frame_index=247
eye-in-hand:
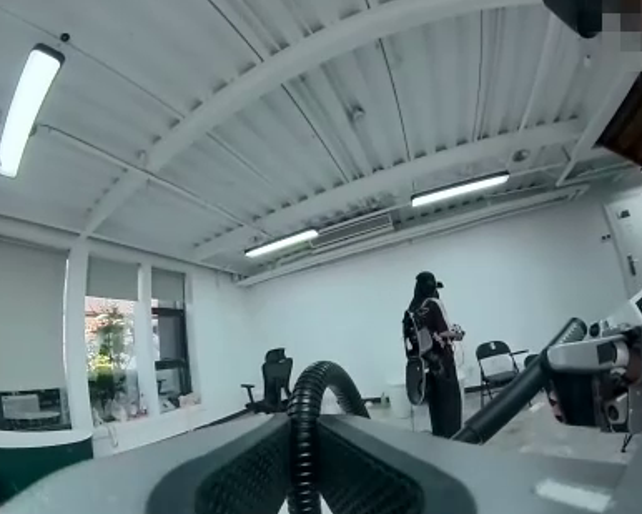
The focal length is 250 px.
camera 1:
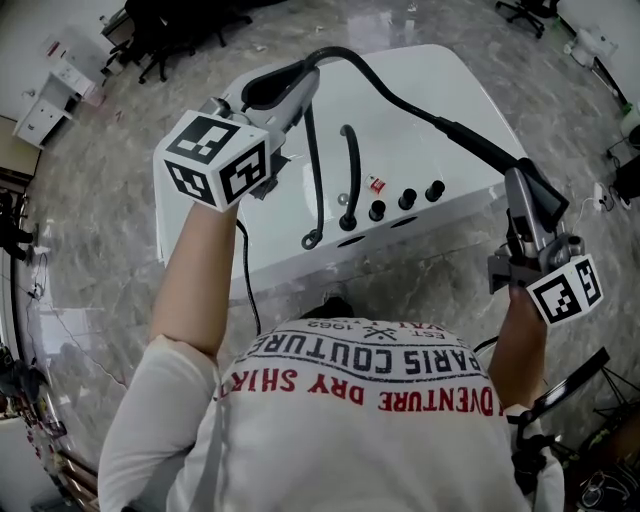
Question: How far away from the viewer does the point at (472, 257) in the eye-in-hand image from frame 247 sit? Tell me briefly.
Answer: The depth is 358 cm.

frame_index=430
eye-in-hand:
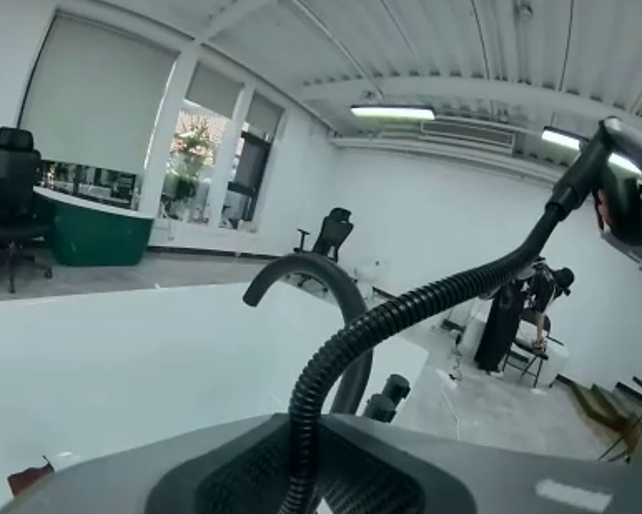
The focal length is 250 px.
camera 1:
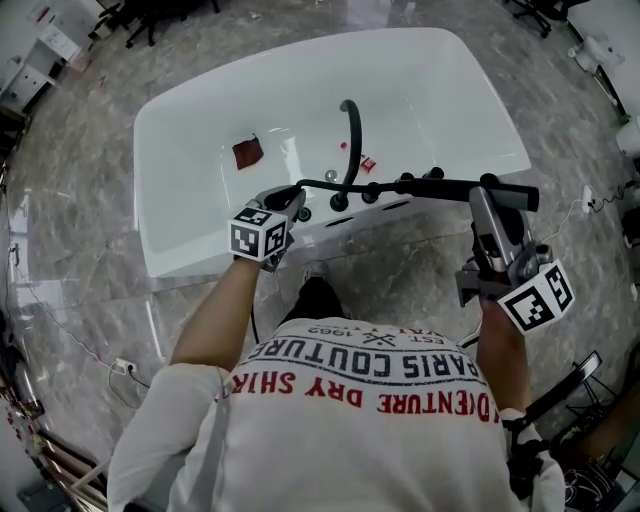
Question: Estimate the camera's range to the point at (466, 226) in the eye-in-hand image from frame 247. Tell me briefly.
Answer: Roughly 371 cm from the viewpoint.

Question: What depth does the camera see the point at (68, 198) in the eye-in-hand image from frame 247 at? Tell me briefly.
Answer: The camera is 188 cm from the point at (68, 198) in the eye-in-hand image from frame 247.

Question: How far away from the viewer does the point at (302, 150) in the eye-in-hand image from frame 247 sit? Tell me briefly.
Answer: Somewhere near 229 cm.

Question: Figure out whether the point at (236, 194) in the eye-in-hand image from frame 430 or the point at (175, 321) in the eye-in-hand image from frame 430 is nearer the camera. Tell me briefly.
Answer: The point at (175, 321) in the eye-in-hand image from frame 430 is the nearer one.

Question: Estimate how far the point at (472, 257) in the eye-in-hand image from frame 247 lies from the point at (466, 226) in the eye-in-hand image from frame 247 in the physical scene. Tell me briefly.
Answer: approx 48 cm

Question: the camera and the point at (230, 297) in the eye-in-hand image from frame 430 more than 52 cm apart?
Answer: yes

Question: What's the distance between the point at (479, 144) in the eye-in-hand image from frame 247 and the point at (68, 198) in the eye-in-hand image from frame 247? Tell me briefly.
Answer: That's roughly 432 cm.

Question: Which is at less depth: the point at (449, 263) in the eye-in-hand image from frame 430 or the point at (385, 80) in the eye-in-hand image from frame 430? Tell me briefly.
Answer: The point at (385, 80) in the eye-in-hand image from frame 430 is closer.

